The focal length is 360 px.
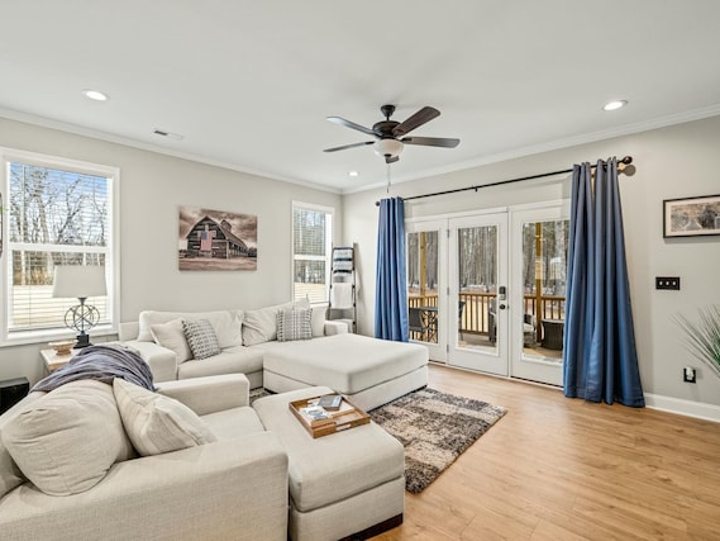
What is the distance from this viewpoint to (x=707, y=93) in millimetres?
2866

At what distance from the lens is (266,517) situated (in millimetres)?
1456

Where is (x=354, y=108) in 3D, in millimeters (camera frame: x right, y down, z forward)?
(-43, -1410, 3119)

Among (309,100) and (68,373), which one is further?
(309,100)

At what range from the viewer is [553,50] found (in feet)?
7.55

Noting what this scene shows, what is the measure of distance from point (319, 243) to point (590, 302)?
3.96 m

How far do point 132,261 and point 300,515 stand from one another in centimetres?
339

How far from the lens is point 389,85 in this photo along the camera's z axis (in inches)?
108

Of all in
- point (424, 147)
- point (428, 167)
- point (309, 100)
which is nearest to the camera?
point (309, 100)

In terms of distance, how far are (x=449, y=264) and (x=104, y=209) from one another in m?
4.14

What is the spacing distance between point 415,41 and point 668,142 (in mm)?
2799

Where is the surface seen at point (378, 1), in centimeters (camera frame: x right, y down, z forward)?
(10, -143, 191)

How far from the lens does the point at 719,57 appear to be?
7.79 ft

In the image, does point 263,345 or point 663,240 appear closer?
point 663,240

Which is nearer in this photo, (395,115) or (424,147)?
(395,115)

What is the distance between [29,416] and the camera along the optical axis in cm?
117

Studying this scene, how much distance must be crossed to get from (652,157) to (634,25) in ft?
6.06

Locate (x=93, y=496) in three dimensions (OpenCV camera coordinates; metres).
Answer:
(-0.87, 0.74, 1.18)

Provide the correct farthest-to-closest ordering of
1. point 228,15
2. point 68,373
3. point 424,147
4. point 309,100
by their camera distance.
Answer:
1. point 424,147
2. point 309,100
3. point 228,15
4. point 68,373

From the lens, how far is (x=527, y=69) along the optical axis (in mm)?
2528

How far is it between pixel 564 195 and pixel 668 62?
1616mm

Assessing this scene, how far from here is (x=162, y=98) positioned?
9.73 feet

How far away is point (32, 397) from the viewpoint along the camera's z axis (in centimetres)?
156
